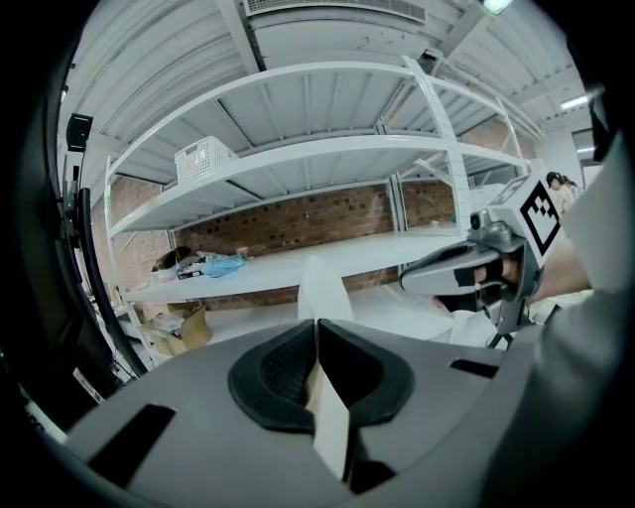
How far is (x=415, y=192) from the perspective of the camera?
43.57 inches

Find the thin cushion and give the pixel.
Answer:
(324, 293)

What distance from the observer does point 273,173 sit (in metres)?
0.625

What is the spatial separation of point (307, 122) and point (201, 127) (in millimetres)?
645

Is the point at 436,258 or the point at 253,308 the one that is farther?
the point at 253,308

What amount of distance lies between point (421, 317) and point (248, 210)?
1353mm

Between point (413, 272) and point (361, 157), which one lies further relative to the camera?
point (361, 157)

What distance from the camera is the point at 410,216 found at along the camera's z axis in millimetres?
1133

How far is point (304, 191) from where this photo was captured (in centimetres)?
101.5

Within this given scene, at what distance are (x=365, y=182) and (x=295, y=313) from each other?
1068 mm

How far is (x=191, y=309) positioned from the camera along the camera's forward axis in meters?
0.709

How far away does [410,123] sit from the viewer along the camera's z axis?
0.865 metres

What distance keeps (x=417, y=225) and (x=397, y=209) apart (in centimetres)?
28.3

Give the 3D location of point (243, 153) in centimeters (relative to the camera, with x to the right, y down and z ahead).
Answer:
(-54.3, -73.8, 97.2)

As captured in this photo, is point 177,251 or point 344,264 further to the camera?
point 177,251

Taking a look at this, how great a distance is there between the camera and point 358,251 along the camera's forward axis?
601 millimetres

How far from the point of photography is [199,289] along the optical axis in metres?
0.508

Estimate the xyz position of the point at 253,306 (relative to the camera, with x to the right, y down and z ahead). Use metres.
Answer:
(-0.535, 0.500, 1.218)
